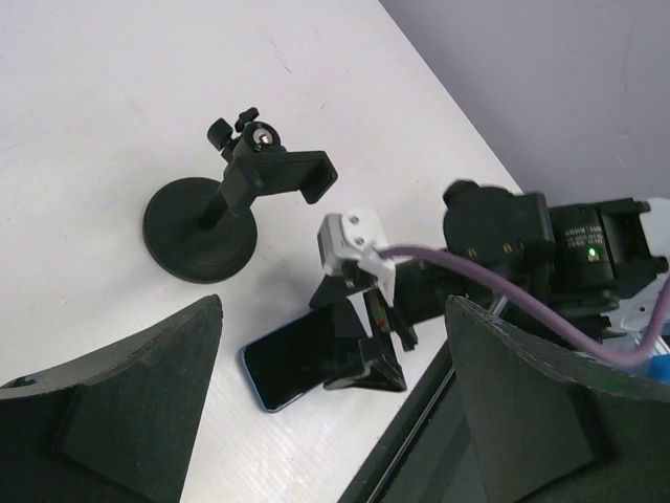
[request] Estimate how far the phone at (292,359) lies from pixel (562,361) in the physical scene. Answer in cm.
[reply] 35.2 centimeters
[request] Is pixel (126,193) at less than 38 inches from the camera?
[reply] yes
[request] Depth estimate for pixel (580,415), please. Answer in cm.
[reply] 6.7 centimeters
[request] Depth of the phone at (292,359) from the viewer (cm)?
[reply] 42.0 centimeters
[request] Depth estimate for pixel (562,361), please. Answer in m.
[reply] 0.088 meters
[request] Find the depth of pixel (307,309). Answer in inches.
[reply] 17.7 inches
